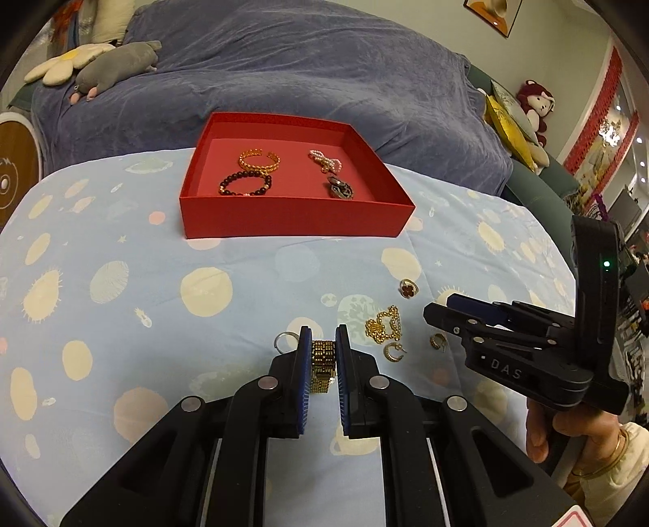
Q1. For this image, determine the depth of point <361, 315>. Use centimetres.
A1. ~21.6 cm.

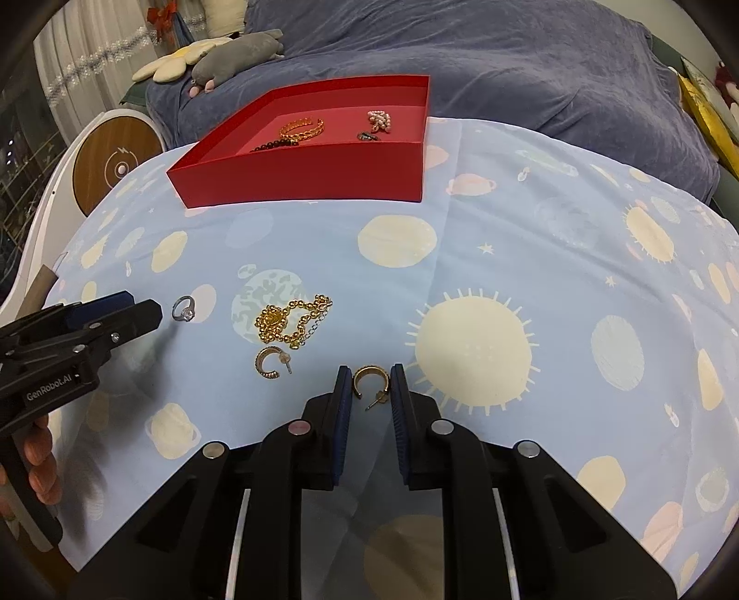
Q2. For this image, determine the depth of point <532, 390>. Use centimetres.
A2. ~11.6 cm.

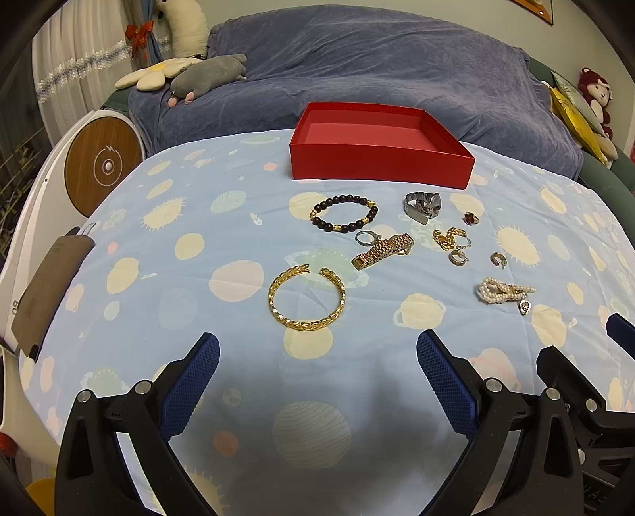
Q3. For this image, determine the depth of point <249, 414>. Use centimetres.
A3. ~13.3 cm.

